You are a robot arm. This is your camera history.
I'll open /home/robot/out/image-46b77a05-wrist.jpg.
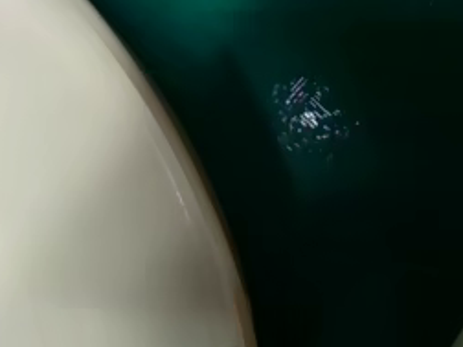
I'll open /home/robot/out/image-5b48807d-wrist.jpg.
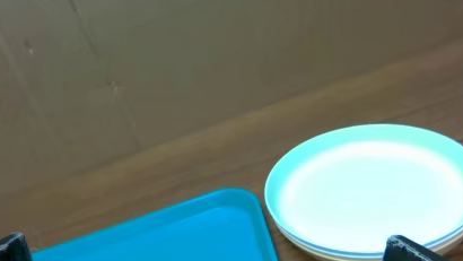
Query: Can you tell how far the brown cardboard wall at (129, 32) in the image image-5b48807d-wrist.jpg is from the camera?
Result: Its depth is about 57.1cm.
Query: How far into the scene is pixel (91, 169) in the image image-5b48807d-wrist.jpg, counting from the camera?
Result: The depth is 64.4cm.
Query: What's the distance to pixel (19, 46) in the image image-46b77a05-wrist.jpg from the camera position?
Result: Its depth is about 10.4cm.
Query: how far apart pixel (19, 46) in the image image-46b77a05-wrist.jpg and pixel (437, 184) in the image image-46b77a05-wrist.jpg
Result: Around 7.4cm, point to point.
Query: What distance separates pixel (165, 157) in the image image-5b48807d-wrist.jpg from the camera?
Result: That's 58.1cm.
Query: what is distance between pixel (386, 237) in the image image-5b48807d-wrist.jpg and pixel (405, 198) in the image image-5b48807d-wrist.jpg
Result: Approximately 4.9cm.
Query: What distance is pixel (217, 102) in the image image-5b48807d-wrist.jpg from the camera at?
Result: About 62.8cm from the camera.
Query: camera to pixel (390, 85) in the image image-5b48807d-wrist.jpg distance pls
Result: Looks like 53.4cm.
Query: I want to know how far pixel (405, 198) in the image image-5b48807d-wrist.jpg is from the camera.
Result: Close to 34.0cm.
